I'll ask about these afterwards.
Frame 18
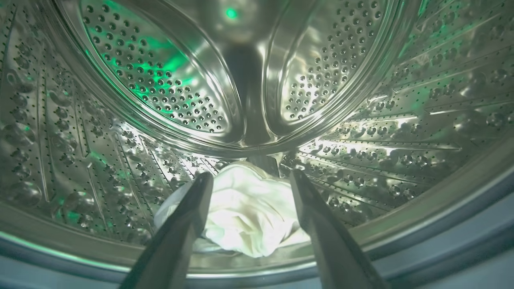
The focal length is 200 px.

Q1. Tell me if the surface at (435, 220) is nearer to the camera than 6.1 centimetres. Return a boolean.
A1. false

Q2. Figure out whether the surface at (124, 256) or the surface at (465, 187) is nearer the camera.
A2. surface at (465, 187)

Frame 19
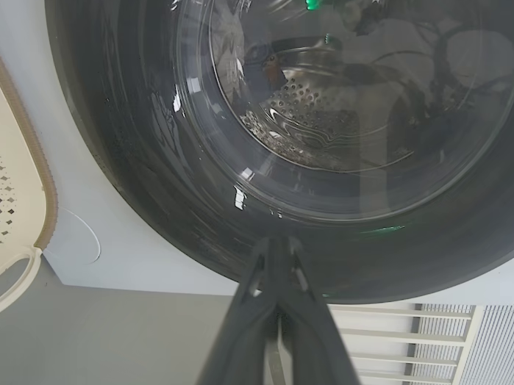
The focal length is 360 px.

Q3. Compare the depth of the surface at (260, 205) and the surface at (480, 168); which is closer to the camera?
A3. surface at (480, 168)

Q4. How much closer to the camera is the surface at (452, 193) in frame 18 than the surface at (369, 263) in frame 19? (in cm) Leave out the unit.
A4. 25.4

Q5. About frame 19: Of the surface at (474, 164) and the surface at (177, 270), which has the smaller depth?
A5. surface at (474, 164)

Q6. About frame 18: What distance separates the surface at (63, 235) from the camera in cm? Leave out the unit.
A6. 14.2

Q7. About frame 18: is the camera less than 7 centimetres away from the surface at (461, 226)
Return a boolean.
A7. false

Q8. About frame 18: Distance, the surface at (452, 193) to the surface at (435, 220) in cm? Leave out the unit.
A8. 1.8

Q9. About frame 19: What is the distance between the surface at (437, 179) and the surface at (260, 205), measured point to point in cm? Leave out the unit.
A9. 18.1

